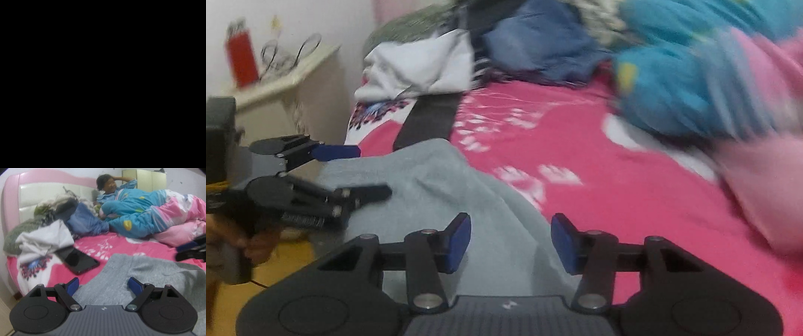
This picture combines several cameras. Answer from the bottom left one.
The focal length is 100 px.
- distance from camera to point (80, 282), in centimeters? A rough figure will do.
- I'd say 21 centimeters.
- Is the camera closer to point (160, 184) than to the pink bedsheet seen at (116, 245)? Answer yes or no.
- No.
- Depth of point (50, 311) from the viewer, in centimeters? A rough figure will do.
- Depth: 5 centimeters.
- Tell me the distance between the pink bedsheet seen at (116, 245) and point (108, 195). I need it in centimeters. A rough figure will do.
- 78 centimeters
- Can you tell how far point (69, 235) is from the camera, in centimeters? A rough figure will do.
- Maybe 38 centimeters.
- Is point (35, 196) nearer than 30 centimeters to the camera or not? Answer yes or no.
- No.
